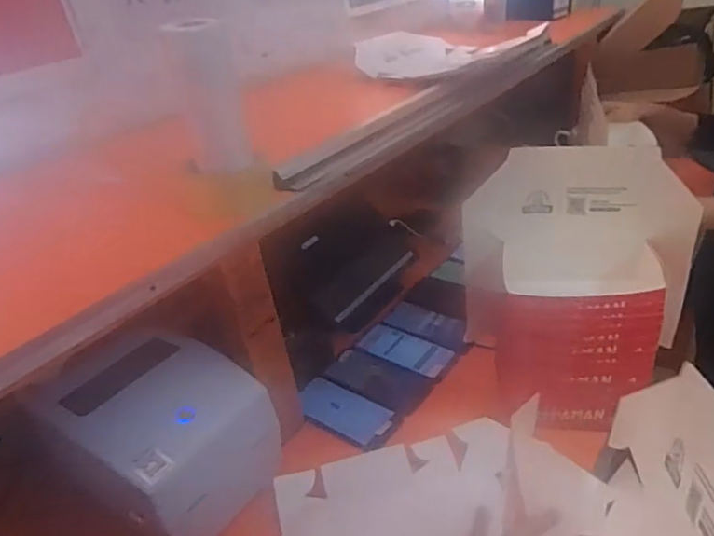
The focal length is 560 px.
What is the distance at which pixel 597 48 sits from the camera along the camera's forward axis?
138.2 centimetres

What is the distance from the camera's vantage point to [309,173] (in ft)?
2.362

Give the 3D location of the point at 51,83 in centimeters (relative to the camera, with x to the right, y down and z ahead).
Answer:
(-43.4, -26.2, 88.8)

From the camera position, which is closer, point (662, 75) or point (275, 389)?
point (275, 389)

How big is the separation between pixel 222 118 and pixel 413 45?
2.375 ft

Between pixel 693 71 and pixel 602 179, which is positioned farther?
pixel 693 71

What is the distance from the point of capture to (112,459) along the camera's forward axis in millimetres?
552

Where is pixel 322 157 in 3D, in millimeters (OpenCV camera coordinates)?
(-40, -140, 742)

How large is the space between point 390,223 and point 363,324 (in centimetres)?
23.3

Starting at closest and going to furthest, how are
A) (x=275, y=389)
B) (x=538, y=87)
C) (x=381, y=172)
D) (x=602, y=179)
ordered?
(x=602, y=179)
(x=275, y=389)
(x=381, y=172)
(x=538, y=87)

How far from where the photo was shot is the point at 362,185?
1.040 metres

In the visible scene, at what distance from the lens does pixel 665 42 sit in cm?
129.6

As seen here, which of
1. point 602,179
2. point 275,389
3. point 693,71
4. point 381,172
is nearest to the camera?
point 602,179

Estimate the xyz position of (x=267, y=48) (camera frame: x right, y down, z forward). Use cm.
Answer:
(-16.4, -42.0, 114.2)

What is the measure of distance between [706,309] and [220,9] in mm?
1083

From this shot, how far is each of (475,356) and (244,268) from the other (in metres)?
0.411

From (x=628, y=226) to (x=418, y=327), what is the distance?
1.303 ft

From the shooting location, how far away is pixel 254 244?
645 millimetres

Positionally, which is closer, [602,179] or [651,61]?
[602,179]

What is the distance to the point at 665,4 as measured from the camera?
1.271 m

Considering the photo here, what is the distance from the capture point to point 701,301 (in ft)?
3.496

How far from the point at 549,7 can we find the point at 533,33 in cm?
50.8

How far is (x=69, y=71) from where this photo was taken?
0.890 metres
